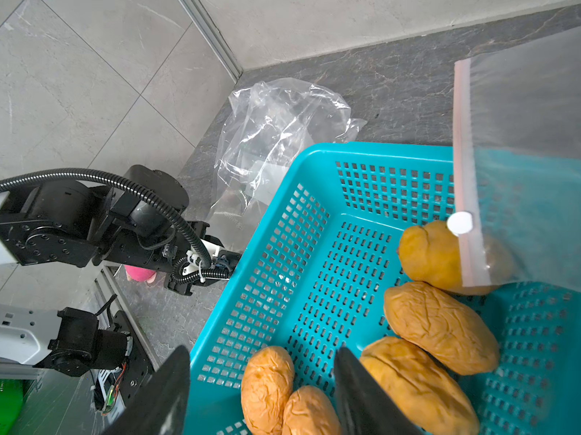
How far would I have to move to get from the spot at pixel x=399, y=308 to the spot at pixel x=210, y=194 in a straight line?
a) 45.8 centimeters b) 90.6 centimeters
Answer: a
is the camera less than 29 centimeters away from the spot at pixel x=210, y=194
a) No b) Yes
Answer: a
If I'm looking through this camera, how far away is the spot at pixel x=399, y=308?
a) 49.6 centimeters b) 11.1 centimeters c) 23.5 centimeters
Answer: c
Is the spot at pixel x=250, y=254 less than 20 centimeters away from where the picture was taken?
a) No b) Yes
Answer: a
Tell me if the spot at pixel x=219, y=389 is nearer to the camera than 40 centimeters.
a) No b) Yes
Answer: b
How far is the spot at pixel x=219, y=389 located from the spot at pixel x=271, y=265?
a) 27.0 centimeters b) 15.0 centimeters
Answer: b
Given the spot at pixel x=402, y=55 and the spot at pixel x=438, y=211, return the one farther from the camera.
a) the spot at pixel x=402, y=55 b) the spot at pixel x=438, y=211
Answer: a
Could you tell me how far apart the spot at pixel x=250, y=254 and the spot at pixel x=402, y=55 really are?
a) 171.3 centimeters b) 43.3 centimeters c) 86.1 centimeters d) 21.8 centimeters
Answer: b
